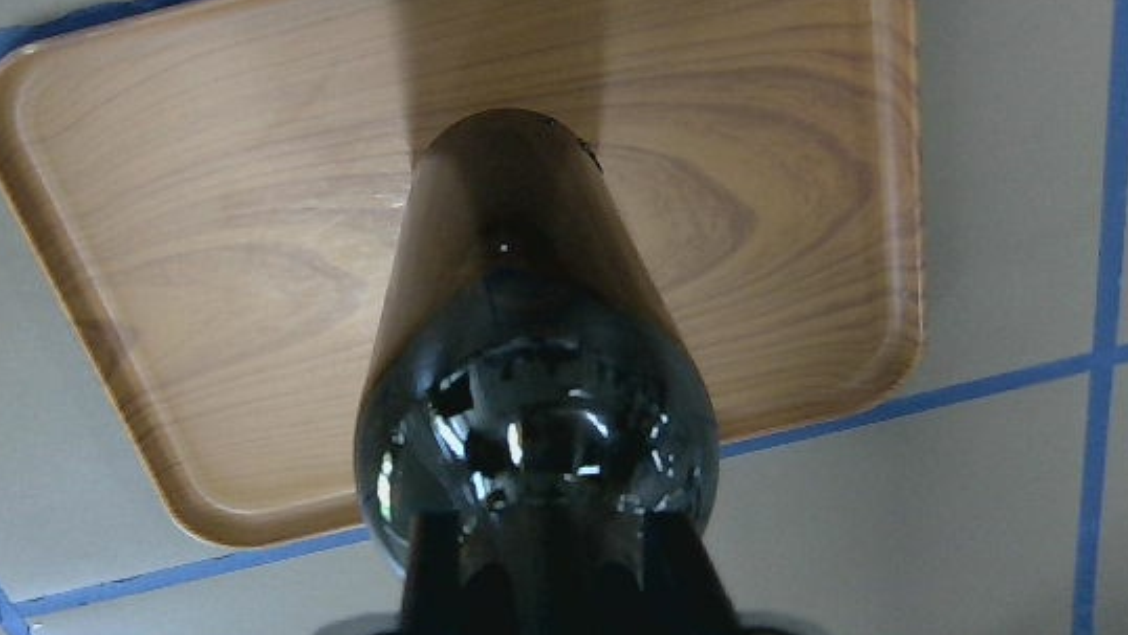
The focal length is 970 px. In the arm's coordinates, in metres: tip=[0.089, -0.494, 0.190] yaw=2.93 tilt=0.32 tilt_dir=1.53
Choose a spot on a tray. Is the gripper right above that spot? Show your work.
Tray: pixel (198, 160)
Where the gripper would land: (478, 151)
Error right in the picture ~ -0.098 m
Error up in the picture ~ 0.002 m
Picture right, in the arm's axes = (cos(yaw), sin(yaw)) = (cos(2.93), sin(2.93)) = (-0.978, 0.210)
Picture up, in the arm's axes = (-sin(yaw), cos(yaw)) = (-0.210, -0.978)
Move = error right * picture right + error up * picture up = -0.098 * (-0.978, 0.210) + 0.002 * (-0.210, -0.978) = (0.095, -0.023) m
Goal = tip + move = (0.089, -0.494) + (0.095, -0.023) = (0.184, -0.517) m
Distance to move = sqrt(0.095**2 + (-0.023)**2) = 0.098 m
Lined up (within 0.02 m)? 0.098 >= 0.02, so no
